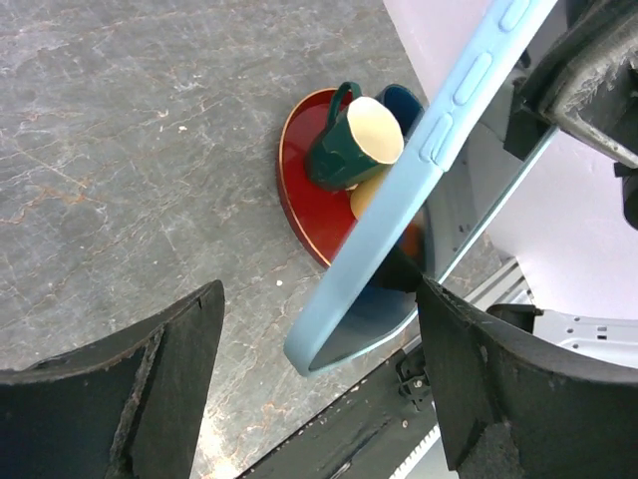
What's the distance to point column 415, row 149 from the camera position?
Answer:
3.6 in.
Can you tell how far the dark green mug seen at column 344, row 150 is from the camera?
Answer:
17.1 in.
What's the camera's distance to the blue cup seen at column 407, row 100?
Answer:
21.8 in.
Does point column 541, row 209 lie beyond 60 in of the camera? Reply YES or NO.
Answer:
NO.
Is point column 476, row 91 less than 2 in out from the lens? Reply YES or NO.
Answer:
NO.
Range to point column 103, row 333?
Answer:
13.2 in.
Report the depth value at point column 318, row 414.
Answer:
17.1 in.
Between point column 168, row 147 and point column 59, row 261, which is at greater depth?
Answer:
Point column 168, row 147.
